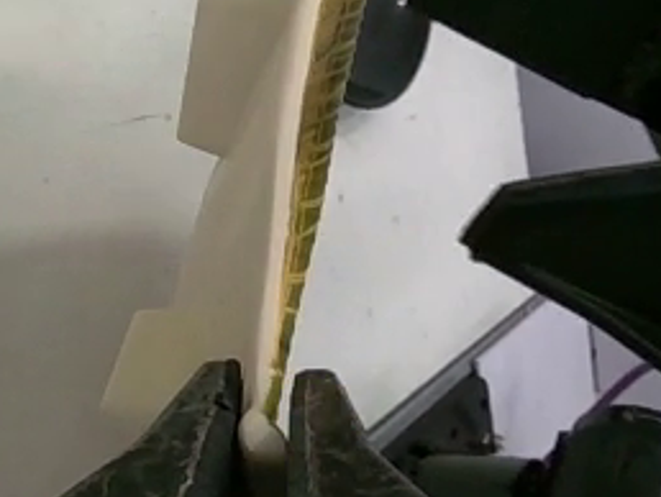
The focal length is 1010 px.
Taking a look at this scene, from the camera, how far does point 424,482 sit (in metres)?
0.450

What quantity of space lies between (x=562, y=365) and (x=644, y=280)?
0.512 meters

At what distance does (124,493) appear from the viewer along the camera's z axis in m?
0.094

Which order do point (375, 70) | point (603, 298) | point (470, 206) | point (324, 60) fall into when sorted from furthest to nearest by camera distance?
point (470, 206) > point (375, 70) > point (603, 298) > point (324, 60)

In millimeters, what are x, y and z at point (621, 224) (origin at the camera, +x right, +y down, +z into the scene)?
(49, -4, 172)

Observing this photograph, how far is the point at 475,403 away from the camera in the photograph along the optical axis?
54.3 centimetres

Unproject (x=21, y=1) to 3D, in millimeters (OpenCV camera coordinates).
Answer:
(-89, -71, 290)

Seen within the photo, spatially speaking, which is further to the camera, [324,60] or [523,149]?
[523,149]

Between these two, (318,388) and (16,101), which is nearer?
(318,388)

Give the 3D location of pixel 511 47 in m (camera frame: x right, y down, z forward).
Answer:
(0.045, -0.050, 0.251)

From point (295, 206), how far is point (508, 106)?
0.486 metres

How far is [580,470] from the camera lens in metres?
0.400

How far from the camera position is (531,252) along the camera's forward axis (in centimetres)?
17.7

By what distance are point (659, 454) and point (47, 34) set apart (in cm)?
27.6

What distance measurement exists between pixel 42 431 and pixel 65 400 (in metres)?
0.012

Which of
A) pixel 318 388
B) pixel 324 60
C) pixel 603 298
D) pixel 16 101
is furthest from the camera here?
pixel 16 101

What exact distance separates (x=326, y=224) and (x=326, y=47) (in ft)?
0.894

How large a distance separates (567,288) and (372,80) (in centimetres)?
27.2

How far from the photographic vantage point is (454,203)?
0.544m

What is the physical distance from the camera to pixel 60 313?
0.978 ft

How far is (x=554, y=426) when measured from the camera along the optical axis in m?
0.663

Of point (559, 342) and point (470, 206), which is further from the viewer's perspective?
point (559, 342)

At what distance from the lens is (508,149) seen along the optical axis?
0.610m
